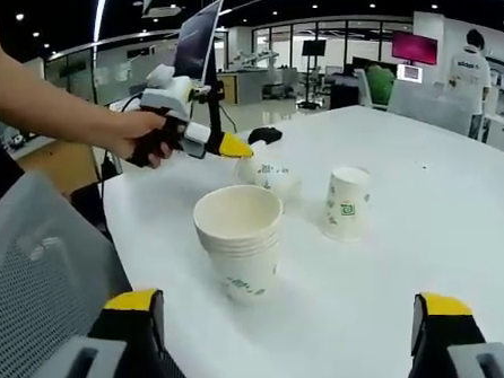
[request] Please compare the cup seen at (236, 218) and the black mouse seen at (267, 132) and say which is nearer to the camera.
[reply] The cup is in front.
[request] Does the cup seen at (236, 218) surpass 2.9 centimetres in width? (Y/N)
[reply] Y
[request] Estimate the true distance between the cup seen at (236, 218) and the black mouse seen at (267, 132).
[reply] Looks like 45.7 centimetres.
